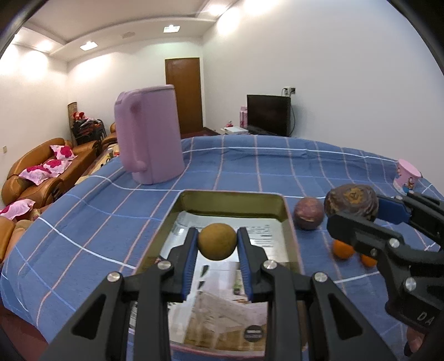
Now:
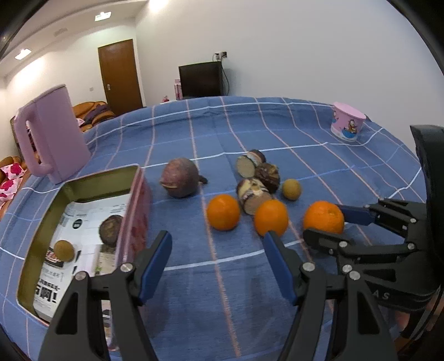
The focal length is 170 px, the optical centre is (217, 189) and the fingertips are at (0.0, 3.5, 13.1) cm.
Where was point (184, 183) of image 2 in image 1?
[318, 218]
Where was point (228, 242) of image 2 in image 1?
[346, 268]
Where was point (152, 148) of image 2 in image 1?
[260, 178]
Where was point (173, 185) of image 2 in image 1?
[310, 219]
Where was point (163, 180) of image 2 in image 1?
[301, 213]
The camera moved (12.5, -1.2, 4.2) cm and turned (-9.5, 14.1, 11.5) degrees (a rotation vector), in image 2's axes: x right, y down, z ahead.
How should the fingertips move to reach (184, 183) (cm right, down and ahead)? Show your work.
Match in image 1: (318, 218)
Lens distortion: too large to triangulate
Depth by eye: about 19.1 cm
Right of the camera = (x - centre x) * depth / focal length = (184 - 217) * 19.1 / 170 = -3.7 cm
Down from the camera = (y - centre y) * depth / focal length = (183 - 189) * 19.1 / 170 = -0.7 cm
From the fingertips = (right, down, depth) - fingertips = (-3.7, -0.7, 19.1) - (0.0, 3.5, 13.1) = (-3.7, -4.2, 6.0) cm
Would closing now pinch that exact spot? no
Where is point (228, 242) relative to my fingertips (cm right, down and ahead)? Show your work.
Match in image 1: (346, 268)
Lens distortion: too large to triangulate
Depth by eye: about 16.2 cm
Right of the camera: about 1.1 cm
Down from the camera: about 5.2 cm
From the fingertips = (right, down, depth) - fingertips = (1.1, 5.2, 16.2) - (0.0, 3.5, 13.1) = (1.1, 1.7, 3.1) cm
Would closing now pinch that exact spot? no
